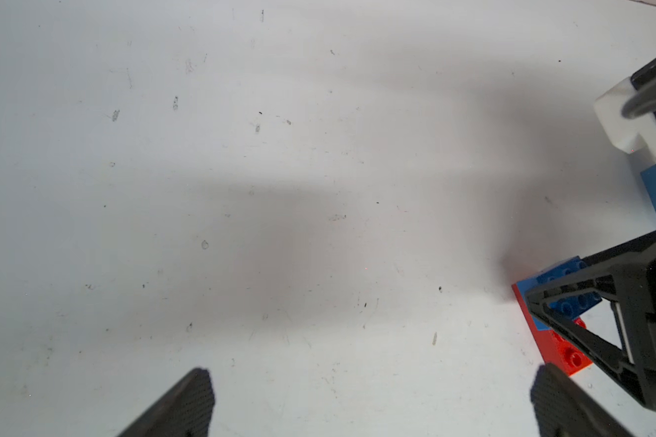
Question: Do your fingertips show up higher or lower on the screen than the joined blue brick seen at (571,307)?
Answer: lower

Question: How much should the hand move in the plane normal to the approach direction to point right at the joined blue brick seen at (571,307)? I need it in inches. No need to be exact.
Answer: right 5 in / down 3 in

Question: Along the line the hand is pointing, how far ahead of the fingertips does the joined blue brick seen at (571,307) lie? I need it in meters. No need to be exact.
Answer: approx. 0.10 m

